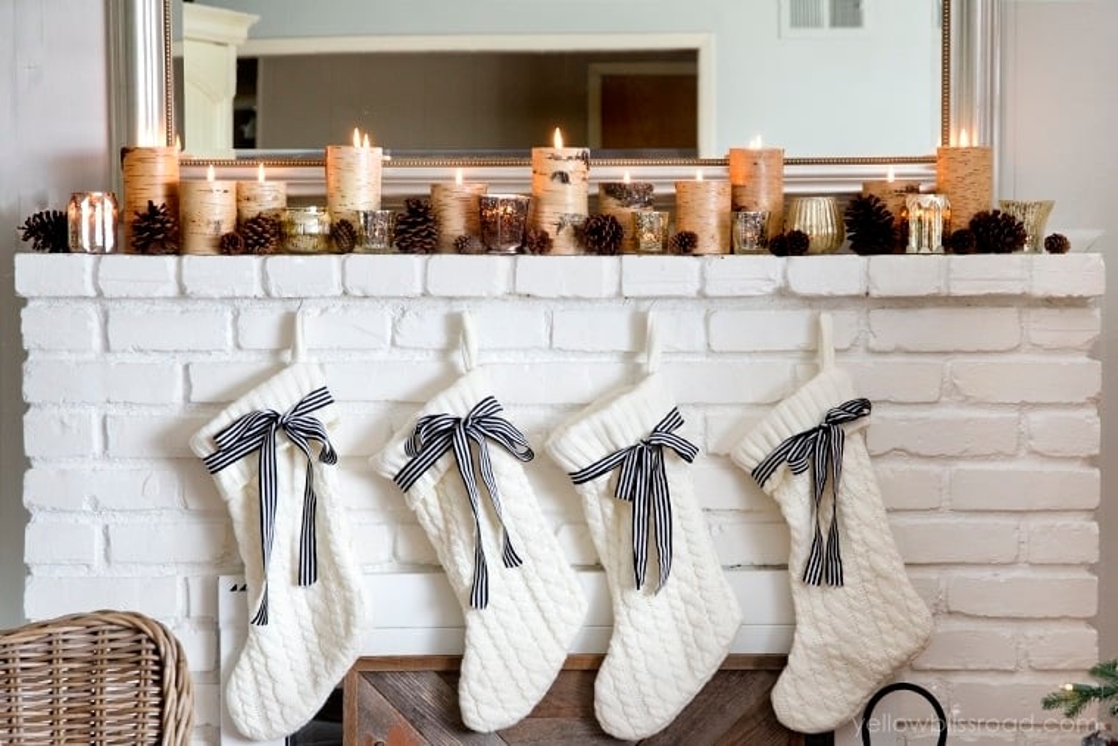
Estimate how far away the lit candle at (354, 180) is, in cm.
332.7
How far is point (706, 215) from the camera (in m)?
3.330
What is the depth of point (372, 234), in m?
3.298
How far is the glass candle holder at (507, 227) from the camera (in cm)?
330.4
